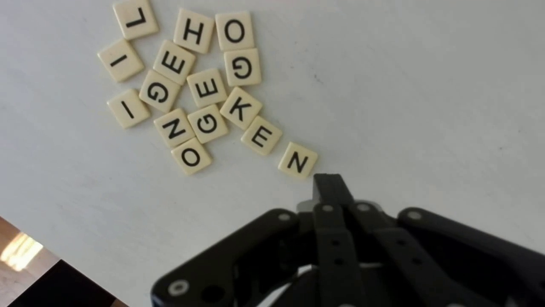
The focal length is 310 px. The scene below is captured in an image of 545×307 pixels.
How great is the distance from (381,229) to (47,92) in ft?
0.65

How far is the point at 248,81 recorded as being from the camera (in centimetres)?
17.7

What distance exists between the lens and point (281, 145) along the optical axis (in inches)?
7.54

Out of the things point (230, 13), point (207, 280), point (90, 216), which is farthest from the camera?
point (90, 216)

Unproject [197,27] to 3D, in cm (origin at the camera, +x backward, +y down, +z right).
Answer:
(-16.9, -6.9, -4.1)

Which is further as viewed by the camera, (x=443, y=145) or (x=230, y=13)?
(x=443, y=145)

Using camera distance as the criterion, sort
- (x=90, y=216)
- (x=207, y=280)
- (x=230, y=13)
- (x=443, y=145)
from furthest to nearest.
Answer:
1. (x=90, y=216)
2. (x=443, y=145)
3. (x=230, y=13)
4. (x=207, y=280)

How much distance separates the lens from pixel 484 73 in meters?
0.17

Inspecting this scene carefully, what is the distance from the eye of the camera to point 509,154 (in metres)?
0.19

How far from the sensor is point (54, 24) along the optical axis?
17.4 cm

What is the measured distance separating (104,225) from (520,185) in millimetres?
271

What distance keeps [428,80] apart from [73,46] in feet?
0.66

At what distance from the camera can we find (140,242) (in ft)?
0.71

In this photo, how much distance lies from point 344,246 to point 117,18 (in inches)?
6.47

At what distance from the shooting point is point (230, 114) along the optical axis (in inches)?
7.22

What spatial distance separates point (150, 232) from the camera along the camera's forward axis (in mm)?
214

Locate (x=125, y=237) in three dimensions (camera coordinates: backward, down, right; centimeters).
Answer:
(-21.6, 5.6, -10.2)

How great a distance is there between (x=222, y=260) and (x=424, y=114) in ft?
0.48

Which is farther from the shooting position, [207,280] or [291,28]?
[291,28]

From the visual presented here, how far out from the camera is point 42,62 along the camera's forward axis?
18.1 centimetres

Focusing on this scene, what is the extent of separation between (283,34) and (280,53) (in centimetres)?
1.0

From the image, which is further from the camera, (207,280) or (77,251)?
(77,251)

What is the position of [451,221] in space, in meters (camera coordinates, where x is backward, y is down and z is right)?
(-0.117, 0.025, 0.066)
